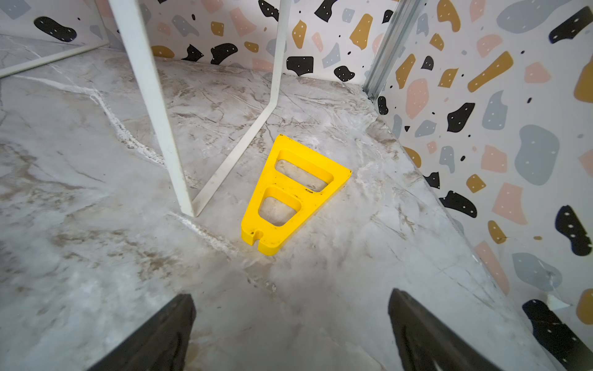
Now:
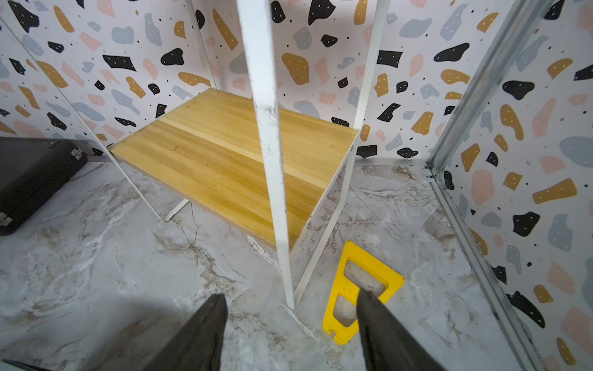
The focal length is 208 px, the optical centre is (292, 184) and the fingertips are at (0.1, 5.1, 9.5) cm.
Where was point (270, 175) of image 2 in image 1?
out of view
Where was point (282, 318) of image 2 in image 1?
[171, 231]
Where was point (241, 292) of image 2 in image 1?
[90, 202]
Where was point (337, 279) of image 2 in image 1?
[265, 174]
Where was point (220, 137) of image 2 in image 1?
out of view
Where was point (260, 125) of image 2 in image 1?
out of view
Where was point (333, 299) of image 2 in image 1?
[258, 196]
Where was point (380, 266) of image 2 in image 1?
[322, 160]
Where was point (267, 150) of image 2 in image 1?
out of view
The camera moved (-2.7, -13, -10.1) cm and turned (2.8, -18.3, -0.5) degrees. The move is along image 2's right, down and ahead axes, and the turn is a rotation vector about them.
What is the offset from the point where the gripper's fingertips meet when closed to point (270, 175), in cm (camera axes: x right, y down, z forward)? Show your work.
In image 1: out of view, so can't triangulate
Estimated depth ≈ 11.5 cm
Right of the camera = (x - centre x) * depth / focal length = (270 - 292) * 11.5 / 208 = -1.2 cm
Down from the camera = (y - centre y) * depth / focal length = (175 - 184) * 11.5 / 208 = -0.5 cm
Offset = (right, down, depth) - fingertips = (-1.2, -0.5, 11.5) - (0.1, 5.1, 9.5) = (-1.3, -5.6, 2.0) cm
Would the fingertips close on that exact spot? no
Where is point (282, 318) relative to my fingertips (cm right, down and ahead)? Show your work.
In image 1: (171, 231)
Lens distortion: small, but non-square pixels can throw off triangulation
Estimated depth ≈ 28.9 cm
Right of the camera ≈ -1.4 cm
Down from the camera ≈ 17.4 cm
Offset = (right, down, depth) - fingertips = (-1.4, 17.4, 28.9) - (0.1, 5.1, 9.5) = (-1.5, 12.3, 19.4) cm
Would the fingertips close on that exact spot? no
